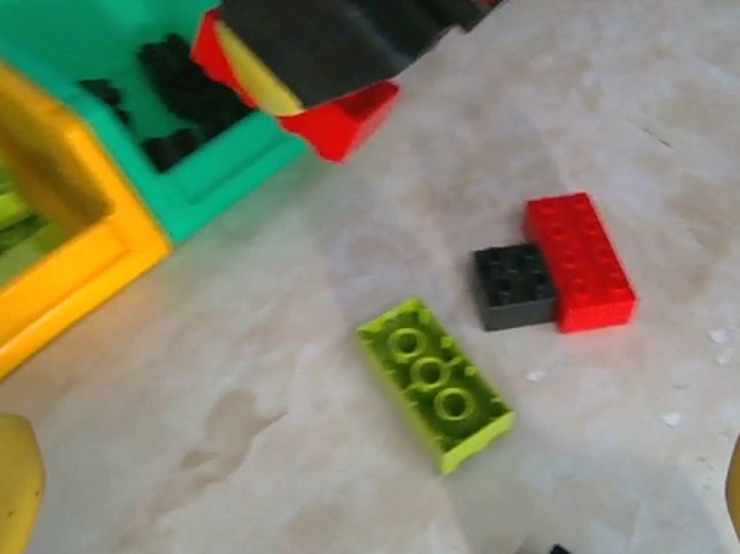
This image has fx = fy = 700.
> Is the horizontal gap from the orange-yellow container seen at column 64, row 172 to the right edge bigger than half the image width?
yes
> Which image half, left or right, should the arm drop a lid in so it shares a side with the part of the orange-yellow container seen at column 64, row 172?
left
